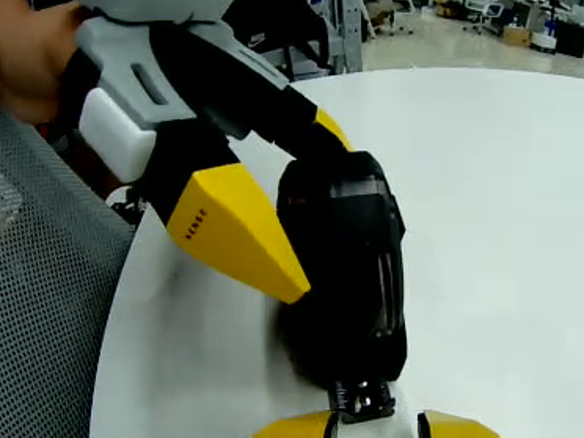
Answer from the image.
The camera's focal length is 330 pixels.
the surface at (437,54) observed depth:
2.796 metres
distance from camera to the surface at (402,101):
0.367 metres
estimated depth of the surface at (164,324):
0.196 metres
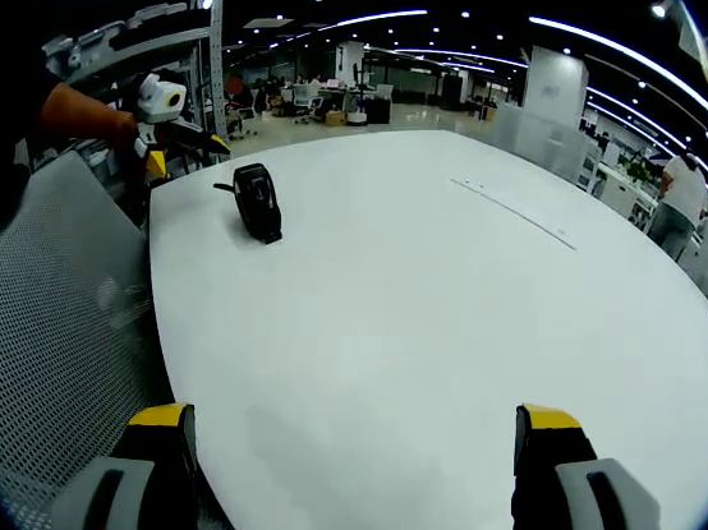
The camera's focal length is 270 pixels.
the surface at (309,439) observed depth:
0.160 metres
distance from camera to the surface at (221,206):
0.424 metres
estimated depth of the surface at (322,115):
4.147 metres
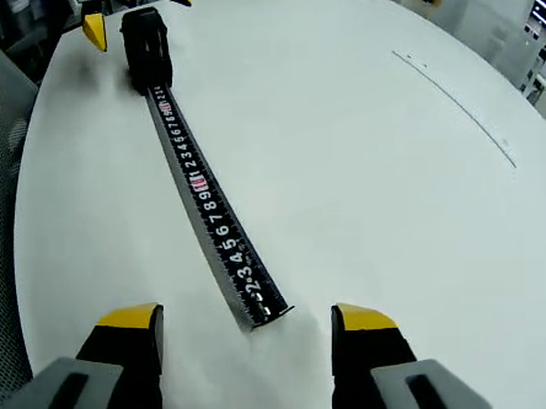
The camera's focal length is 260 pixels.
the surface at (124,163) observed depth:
0.194 metres
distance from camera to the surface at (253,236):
0.179 metres
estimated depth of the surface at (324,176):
0.216 metres
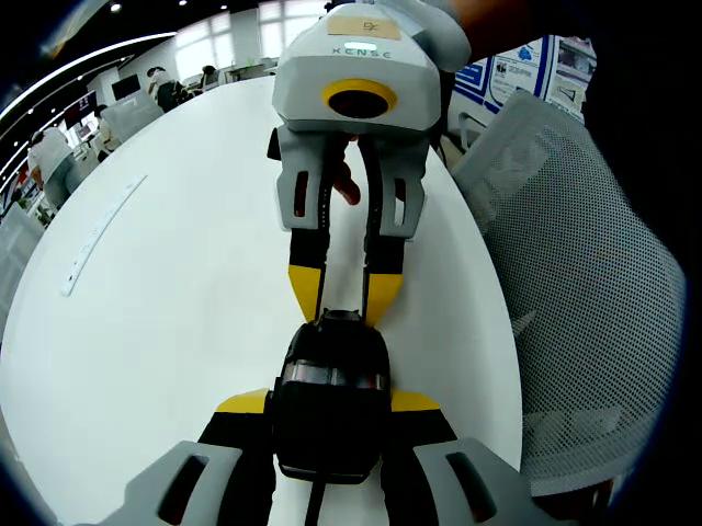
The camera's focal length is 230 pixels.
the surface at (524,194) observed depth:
0.199 metres
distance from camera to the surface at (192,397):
0.137 metres
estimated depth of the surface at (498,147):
0.237 metres
